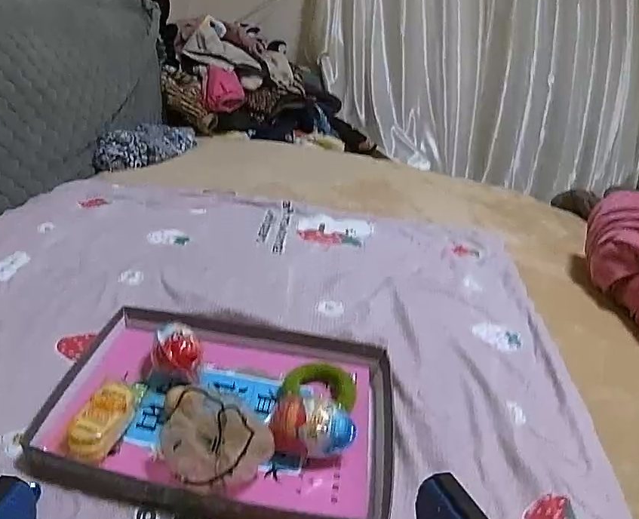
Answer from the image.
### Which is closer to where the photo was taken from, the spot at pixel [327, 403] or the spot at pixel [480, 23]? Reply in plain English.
The spot at pixel [327, 403].

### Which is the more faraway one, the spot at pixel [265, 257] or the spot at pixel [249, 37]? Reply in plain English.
The more distant is the spot at pixel [249, 37].

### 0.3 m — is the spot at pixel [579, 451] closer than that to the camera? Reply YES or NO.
NO

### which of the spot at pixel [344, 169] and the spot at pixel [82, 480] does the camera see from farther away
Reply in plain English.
The spot at pixel [344, 169] sits farther back.

